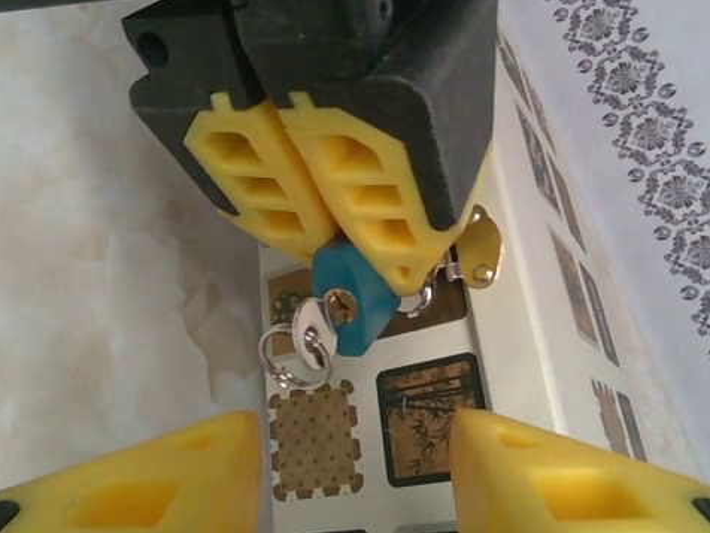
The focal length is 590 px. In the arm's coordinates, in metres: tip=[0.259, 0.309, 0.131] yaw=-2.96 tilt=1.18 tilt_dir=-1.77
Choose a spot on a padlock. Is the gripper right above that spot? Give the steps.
Padlock: pixel (357, 296)
Where the gripper would land: (69, 512)
Gap right in the picture ≈ 0.011 m
Gap up in the picture ≈ 0.033 m
Picture right, in the arm's axes = (cos(yaw), sin(yaw)) = (cos(-2.96), sin(-2.96)) = (-0.984, -0.181)
Picture up, in the arm's axes = (-sin(yaw), cos(yaw)) = (0.181, -0.984)
Move = gap right · picture right + gap up · picture up = 0.011 · (-0.984, -0.181) + 0.033 · (0.181, -0.984) = (-0.005, -0.034) m
Goal = tip + move = (0.259, 0.309) + (-0.005, -0.034) = (0.254, 0.275) m
Length of the move = √((-0.005)² + (-0.034)²) = 0.034 m
Lined up (within 0.02 m)? 0.034 ≥ 0.02, so no
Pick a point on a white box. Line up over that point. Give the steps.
White box: pixel (516, 332)
Where the gripper would land: (69, 512)
Gap right in the picture ≈ 0.052 m
Gap up in the picture ≈ 0.032 m
Picture right, in the arm's axes = (cos(yaw), sin(yaw)) = (cos(-2.96), sin(-2.96)) = (-0.984, -0.181)
Picture up, in the arm's axes = (-sin(yaw), cos(yaw)) = (0.181, -0.984)
Move = gap right · picture right + gap up · picture up = 0.052 · (-0.984, -0.181) + 0.032 · (0.181, -0.984) = (-0.045, -0.041) m
Goal = tip + move = (0.259, 0.309) + (-0.045, -0.041) = (0.214, 0.268) m
Length of the move = √((-0.045)² + (-0.041)²) = 0.061 m
Lined up before moving (within 0.02 m)? 0.061 ≥ 0.02, so no
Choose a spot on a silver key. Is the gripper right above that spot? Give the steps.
Silver key: pixel (312, 332)
Where the gripper would land: (69, 512)
Gap right in the picture ≈ 0.006 m
Gap up in the picture ≈ 0.025 m
Picture right, in the arm's axes = (cos(yaw), sin(yaw)) = (cos(-2.96), sin(-2.96)) = (-0.984, -0.181)
Picture up, in the arm's axes = (-sin(yaw), cos(yaw)) = (0.181, -0.984)
Move = gap right · picture right + gap up · picture up = 0.006 · (-0.984, -0.181) + 0.025 · (0.181, -0.984) = (-0.001, -0.026) m
Goal = tip + move = (0.259, 0.309) + (-0.001, -0.026) = (0.258, 0.283) m
Length of the move = √((-0.001)² + (-0.026)²) = 0.026 m
Lined up (within 0.02 m)? 0.026 ≥ 0.02, so no
